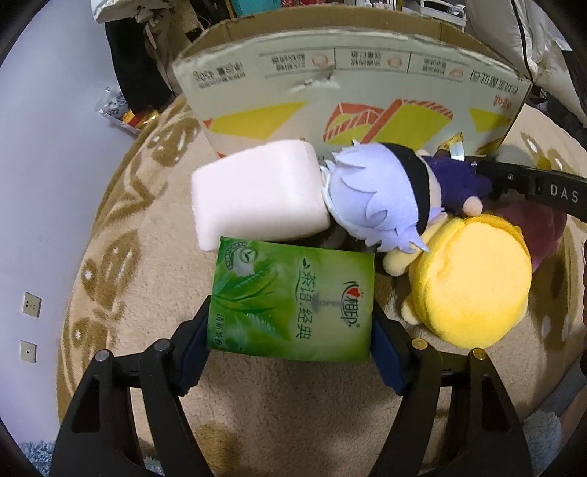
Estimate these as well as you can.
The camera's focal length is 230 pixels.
[request] Which of the spot at pixel (182,250) and the spot at pixel (338,84) is the camera farther from? Return JSON.
[reply] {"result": "spot at pixel (182,250)"}
[request] Which lies at a shorter distance from the camera: the green plastic tissue pack seen at (290,301) or the spot at pixel (115,242)? Return JSON.
[reply] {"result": "green plastic tissue pack seen at (290,301)"}
[request] Give the depth of the spot at pixel (254,308) relative to the camera. (Unit: inches) Return JSON.
[reply] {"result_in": 3.5}
